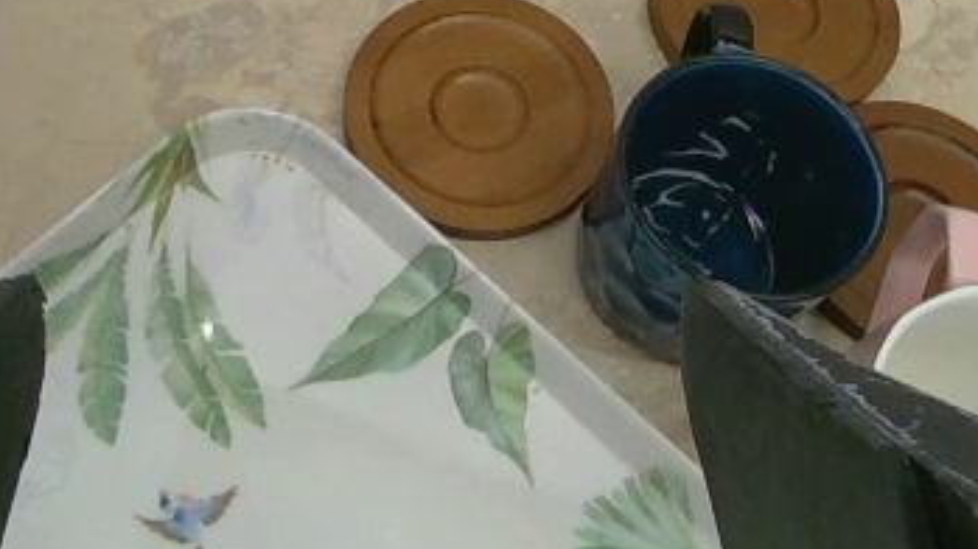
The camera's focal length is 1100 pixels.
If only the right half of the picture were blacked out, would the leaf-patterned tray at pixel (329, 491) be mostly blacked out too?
no
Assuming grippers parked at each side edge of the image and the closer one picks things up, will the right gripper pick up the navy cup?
yes
